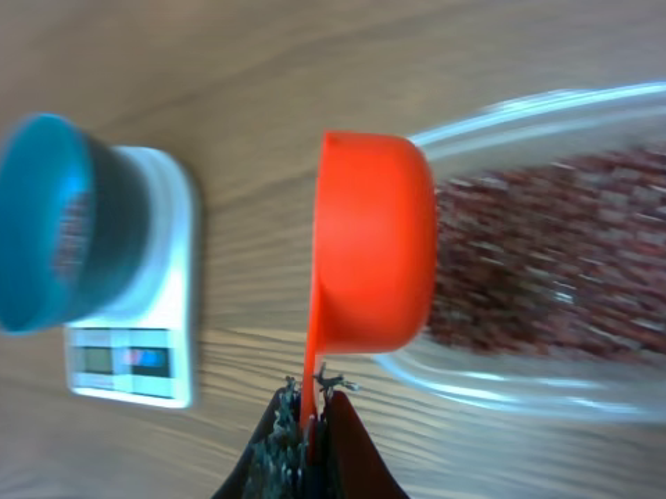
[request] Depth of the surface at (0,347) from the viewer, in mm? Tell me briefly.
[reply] 539 millimeters.
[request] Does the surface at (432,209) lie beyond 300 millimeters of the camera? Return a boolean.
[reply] false
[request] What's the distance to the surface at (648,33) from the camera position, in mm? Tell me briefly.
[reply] 226 millimeters or so.
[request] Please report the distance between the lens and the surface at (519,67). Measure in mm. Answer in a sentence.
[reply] Its depth is about 258 millimeters.
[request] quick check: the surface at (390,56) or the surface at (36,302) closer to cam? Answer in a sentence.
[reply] Pretty sure it's the surface at (390,56).
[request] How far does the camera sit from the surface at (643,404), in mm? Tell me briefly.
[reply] Maybe 204 millimeters.
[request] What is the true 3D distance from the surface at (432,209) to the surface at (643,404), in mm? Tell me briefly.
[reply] 170 millimeters or so.
